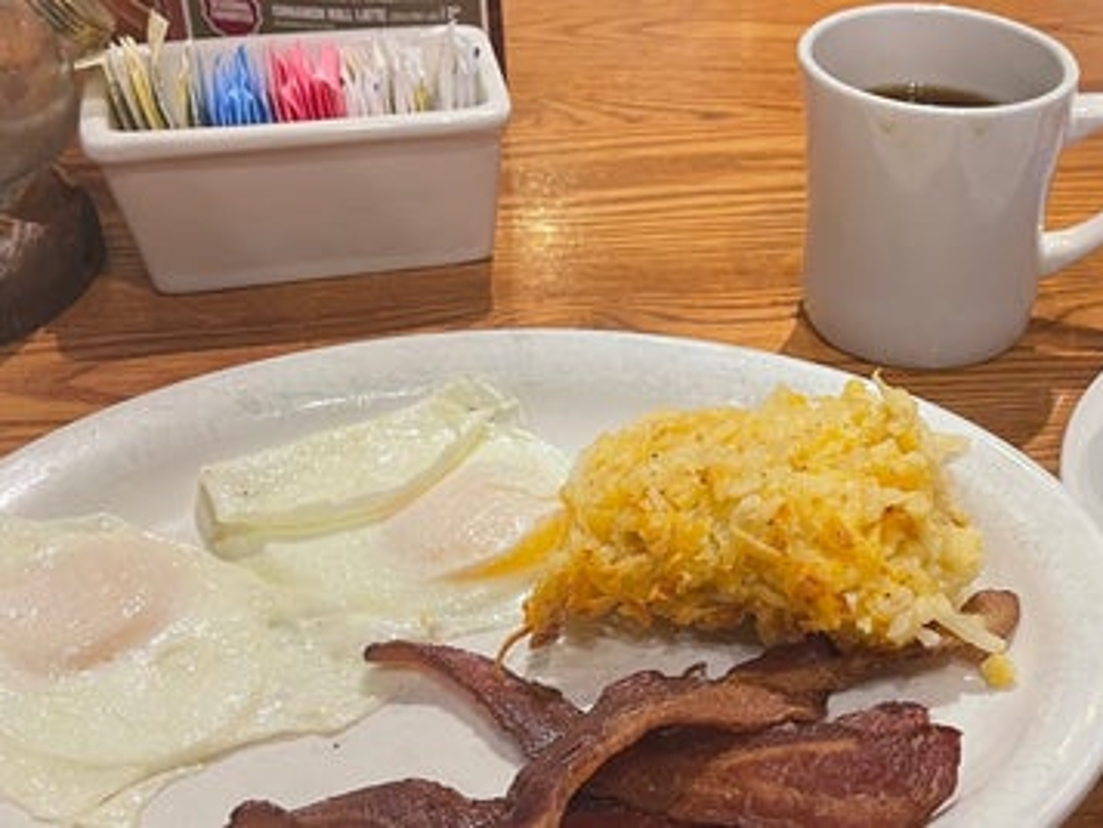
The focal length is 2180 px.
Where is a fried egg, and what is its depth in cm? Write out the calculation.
Position in the image: (397, 511)
Edge pixels: (205, 523), (557, 502)
Span in the image = sqrt((557 - 205)^2 + (523 - 502)^2) = 353 px
Physical span: about 9.1 cm
Depth = focal length * physical span / span in the image = 2180 * 9.1 / 353 = 56.2 cm
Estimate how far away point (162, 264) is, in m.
0.67
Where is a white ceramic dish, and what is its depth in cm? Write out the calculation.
Position in the image: (307, 183)
Edge pixels: (115, 199), (498, 165)
Span in the image = sqrt((498 - 115)^2 + (199 - 165)^2) = 385 px
Physical span: about 11.7 cm
Depth = focal length * physical span / span in the image = 2180 * 11.7 / 385 = 66.2 cm
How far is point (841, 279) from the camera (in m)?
0.67
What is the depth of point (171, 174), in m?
0.64
